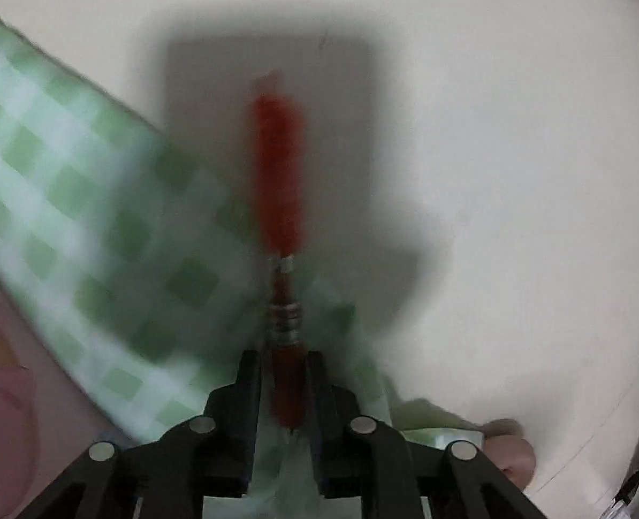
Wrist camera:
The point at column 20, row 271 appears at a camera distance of 8.7 cm.
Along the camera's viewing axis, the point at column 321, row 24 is 9.7 cm out.
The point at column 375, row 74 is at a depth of 10.5 cm.
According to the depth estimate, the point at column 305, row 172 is 10.8 cm from the camera.
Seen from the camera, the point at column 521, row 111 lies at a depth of 11.8 cm.
